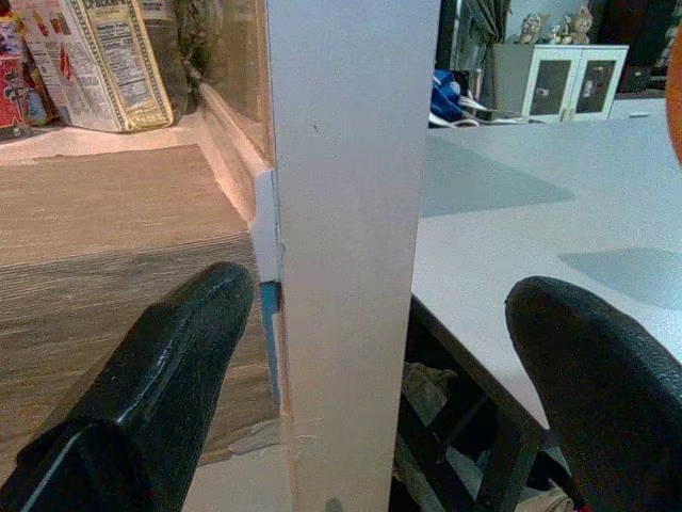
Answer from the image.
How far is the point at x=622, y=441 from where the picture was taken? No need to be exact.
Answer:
Roughly 7 cm from the viewpoint.
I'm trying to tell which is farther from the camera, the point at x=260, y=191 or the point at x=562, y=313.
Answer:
The point at x=260, y=191, by depth.
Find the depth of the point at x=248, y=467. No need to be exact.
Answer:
Approximately 37 cm.
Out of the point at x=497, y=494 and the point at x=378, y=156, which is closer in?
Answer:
The point at x=378, y=156, by the look of it.
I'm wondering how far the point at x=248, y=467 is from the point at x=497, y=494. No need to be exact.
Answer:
About 21 cm.
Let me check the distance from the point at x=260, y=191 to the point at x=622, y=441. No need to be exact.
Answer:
22 cm
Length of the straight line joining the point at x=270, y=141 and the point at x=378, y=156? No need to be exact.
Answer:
My estimate is 7 cm.
